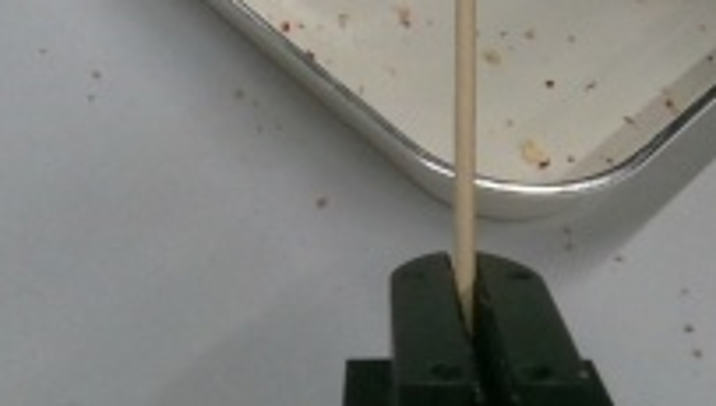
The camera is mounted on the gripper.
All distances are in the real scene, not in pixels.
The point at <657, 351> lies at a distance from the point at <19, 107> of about 5.3in.
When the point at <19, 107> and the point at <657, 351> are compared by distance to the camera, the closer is the point at <657, 351>.
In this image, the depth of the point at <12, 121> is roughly 6.3in.
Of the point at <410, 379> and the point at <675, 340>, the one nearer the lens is the point at <410, 379>.
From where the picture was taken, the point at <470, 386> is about 2.9in away.
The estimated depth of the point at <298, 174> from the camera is 6.0in.
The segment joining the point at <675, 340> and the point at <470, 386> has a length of 2.9in.
